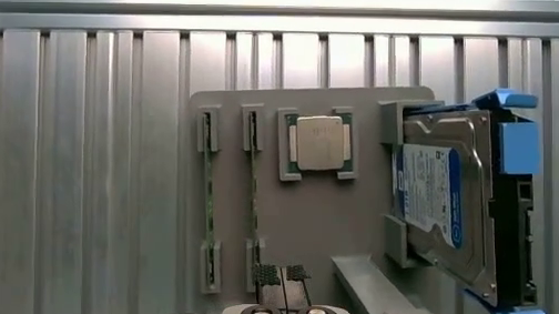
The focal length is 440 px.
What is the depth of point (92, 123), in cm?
37.1
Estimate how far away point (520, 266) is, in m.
0.22
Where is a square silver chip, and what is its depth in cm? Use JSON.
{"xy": [319, 133], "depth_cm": 35.3}
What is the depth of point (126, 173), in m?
0.37
